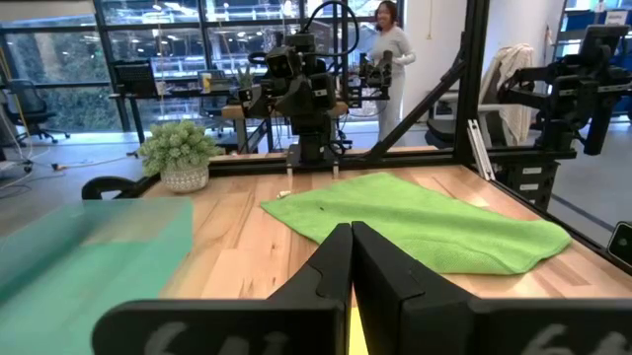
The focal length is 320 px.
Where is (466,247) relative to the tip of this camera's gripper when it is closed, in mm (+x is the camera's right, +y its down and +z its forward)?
(185, 68, 311)

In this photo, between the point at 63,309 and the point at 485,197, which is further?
the point at 485,197

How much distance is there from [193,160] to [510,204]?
1.948ft

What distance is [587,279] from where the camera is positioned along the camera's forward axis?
14.12 inches

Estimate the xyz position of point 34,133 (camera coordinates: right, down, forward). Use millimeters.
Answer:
(-3159, -527, 3506)

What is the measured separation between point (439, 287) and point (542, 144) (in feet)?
2.858

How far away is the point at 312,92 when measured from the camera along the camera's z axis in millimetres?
568

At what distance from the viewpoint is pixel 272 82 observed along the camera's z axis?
1.933ft

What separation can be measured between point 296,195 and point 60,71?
4170mm

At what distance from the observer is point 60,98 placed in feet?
11.657

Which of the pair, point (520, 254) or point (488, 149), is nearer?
point (520, 254)

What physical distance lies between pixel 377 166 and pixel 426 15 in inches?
133.75

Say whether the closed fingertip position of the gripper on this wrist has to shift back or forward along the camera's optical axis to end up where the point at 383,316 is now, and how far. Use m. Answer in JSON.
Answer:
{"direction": "back", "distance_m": 0.040}

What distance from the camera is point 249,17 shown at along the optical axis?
3.236m

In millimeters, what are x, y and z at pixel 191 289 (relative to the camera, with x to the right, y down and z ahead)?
(-146, 124, 365)

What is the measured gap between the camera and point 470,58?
26.18 inches

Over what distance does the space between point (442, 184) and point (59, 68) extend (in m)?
4.341

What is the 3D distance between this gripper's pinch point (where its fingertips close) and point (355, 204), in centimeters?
44.4

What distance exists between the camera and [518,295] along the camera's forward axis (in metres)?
0.340

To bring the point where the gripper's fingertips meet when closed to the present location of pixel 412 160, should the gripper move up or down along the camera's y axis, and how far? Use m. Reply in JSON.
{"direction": "up", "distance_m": 0.068}

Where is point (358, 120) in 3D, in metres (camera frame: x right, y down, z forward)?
(0.408, -0.614, 3.259)

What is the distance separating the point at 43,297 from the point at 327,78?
0.494 meters

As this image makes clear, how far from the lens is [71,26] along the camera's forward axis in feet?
10.833

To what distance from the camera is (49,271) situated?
1.320ft

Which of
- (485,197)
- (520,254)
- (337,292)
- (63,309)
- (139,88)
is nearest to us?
(337,292)

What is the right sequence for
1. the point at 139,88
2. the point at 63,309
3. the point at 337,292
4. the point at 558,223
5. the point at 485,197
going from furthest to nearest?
the point at 139,88
the point at 485,197
the point at 558,223
the point at 63,309
the point at 337,292

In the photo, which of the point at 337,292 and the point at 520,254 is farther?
the point at 520,254
